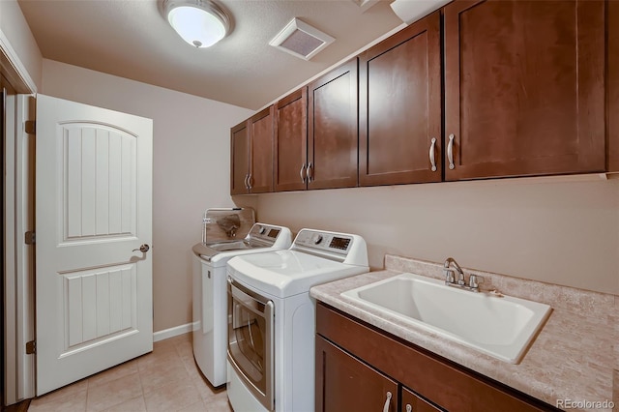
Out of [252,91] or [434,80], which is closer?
[434,80]

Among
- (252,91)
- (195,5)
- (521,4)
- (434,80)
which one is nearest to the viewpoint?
(521,4)

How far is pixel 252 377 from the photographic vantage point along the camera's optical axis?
146 cm

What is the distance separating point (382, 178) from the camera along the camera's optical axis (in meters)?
1.35

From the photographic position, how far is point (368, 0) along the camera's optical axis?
1.43 metres

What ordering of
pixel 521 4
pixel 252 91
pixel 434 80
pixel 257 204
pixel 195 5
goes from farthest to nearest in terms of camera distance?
pixel 257 204
pixel 252 91
pixel 195 5
pixel 434 80
pixel 521 4

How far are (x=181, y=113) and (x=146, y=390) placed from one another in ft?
7.83

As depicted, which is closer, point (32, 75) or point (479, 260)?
point (479, 260)

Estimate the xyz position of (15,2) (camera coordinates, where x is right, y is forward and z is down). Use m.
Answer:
(-1.62, 1.45, -1.12)

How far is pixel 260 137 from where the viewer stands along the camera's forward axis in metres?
2.37

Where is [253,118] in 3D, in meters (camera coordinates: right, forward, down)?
(-0.52, 2.47, -0.82)

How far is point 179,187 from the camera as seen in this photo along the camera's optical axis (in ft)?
8.73

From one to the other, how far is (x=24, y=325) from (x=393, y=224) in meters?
2.55

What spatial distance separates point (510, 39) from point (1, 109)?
9.30ft

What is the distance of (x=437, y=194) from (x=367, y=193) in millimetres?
497

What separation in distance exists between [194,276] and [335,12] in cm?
213

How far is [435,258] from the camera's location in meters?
1.48

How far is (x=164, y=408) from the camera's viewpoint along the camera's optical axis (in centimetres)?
170

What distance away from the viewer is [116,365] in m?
2.13

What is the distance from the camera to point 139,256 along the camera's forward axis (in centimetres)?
225

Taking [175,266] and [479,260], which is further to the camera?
[175,266]

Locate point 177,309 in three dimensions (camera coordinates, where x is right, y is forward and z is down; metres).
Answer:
(-1.34, 2.67, 1.06)

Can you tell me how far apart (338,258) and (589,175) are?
48.0 inches
